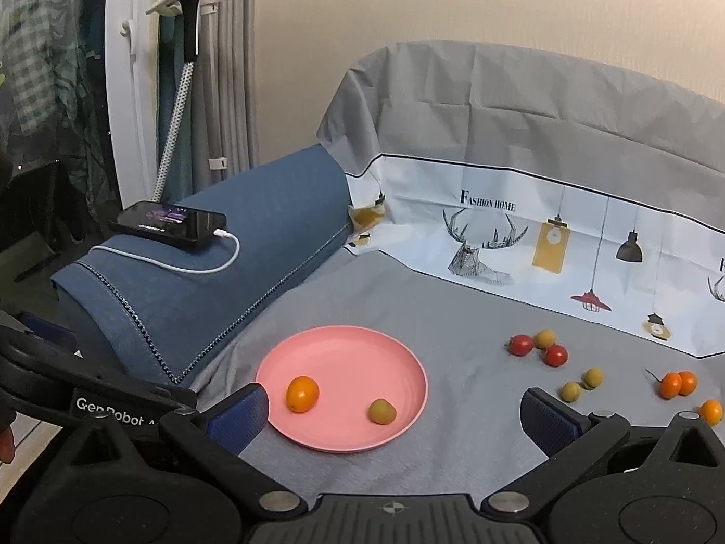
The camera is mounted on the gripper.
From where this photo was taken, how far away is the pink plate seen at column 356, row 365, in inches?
19.1 in

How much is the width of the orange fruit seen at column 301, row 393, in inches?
1.4 in

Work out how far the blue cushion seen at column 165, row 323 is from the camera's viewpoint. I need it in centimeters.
36.7 cm

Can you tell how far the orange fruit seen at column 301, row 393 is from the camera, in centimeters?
40.8 cm

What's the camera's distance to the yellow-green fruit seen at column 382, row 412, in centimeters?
40.8 cm

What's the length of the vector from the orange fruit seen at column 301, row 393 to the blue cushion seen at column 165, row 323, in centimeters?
16.9 cm

